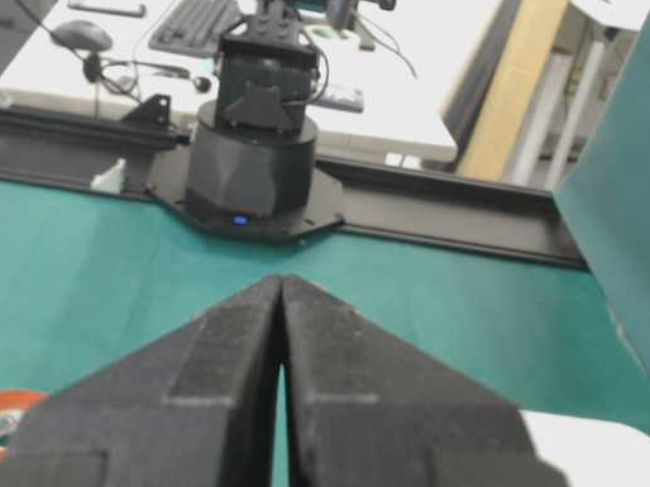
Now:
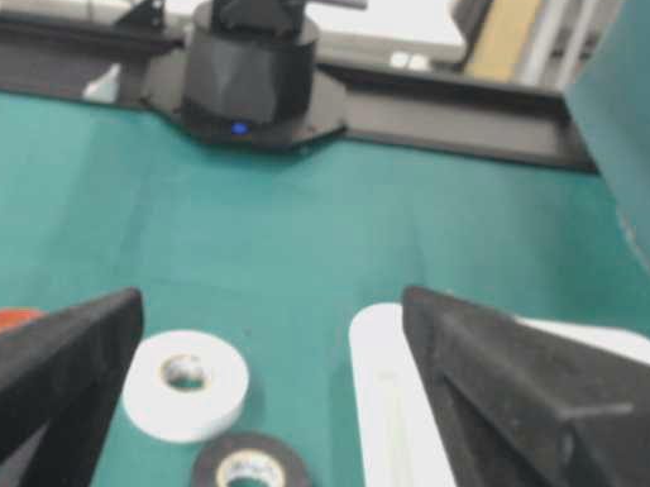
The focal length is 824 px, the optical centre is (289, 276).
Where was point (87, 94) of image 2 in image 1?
[94, 185]
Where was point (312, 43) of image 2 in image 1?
[312, 142]
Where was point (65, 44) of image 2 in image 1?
[73, 138]
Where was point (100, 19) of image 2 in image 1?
[107, 116]
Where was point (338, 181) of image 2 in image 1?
[335, 272]
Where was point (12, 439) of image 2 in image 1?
on the gripper
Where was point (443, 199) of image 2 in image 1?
[437, 291]
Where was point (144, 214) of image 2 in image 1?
[146, 301]
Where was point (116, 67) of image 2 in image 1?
[122, 161]
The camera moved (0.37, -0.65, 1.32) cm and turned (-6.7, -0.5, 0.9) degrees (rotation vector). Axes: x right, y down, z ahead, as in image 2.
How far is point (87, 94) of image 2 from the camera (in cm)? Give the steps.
In image 1: (94, 185)
Lens distortion: small
Corrected for the turn = (94, 185) rotated by (6.7, 0.5, -0.9) degrees = (96, 89)
Disparity in x = 96 - 87 = 9 px, too small to triangulate
Estimated depth ~ 77.1 cm
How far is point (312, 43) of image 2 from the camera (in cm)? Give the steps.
In image 1: (312, 142)
Lens distortion: small
Corrected for the turn = (312, 142) rotated by (6.7, 0.5, -0.9) degrees = (317, 40)
Disparity in x = 317 - 312 = 5 px, too small to triangulate
Estimated depth ~ 74.0 cm
